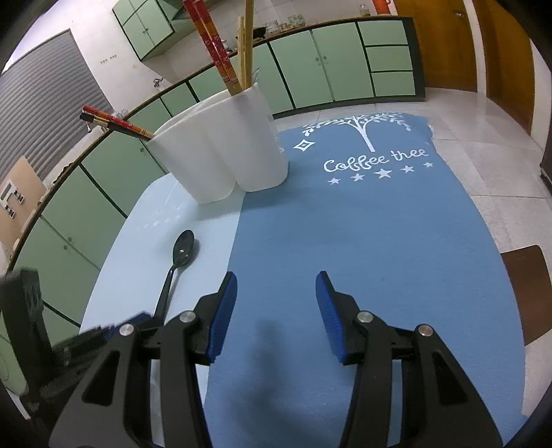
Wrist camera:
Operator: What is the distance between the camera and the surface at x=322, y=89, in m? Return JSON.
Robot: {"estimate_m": 1.510}
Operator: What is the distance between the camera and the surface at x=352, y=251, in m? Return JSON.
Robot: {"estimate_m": 0.164}
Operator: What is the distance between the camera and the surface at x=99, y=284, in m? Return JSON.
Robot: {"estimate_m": 0.280}
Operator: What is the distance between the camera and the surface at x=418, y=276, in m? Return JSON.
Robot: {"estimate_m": 0.128}
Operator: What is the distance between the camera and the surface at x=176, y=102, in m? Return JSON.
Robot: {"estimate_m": 1.596}
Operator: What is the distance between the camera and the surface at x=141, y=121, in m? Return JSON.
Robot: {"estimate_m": 1.272}
